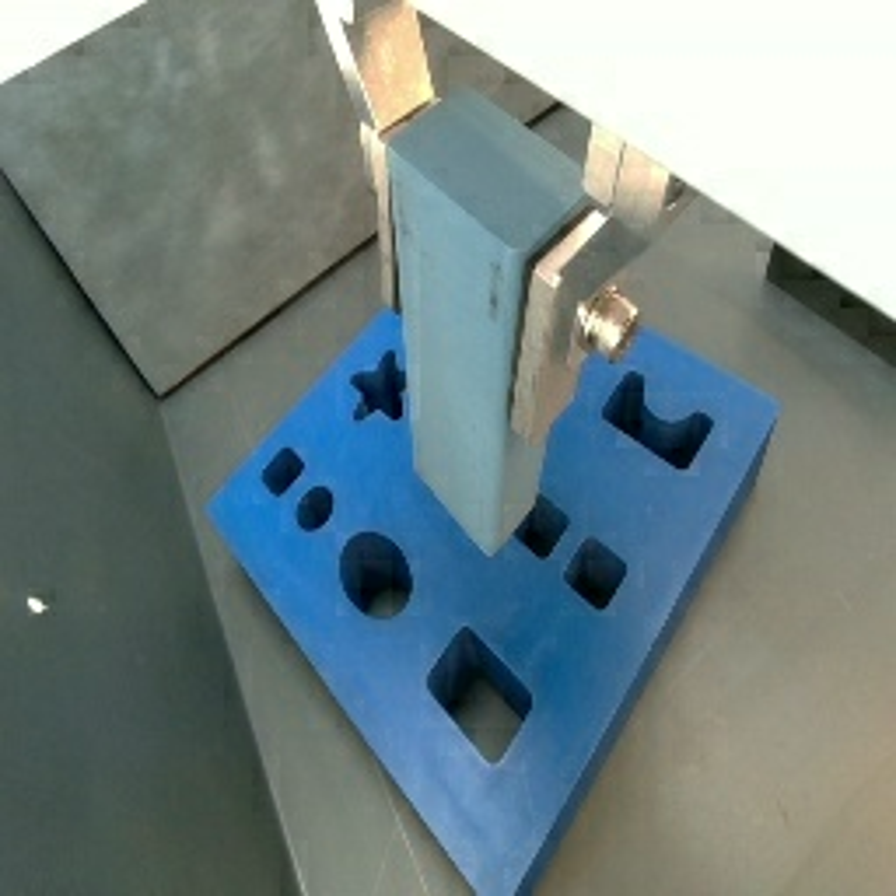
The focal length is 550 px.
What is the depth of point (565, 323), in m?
0.123
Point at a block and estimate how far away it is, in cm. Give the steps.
Location: (491, 691)
Endpoints: (265, 444), (653, 660)
Size in pixels = √((653 − 265)² + (660 − 444)²) = 444 px
Physical size ≈ 23.4 cm
Depth = focal length × physical size ÷ size in pixels = 550 × 23.4 ÷ 444 = 29.0 cm
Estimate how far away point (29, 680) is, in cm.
21.0
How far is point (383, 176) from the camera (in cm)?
13.7
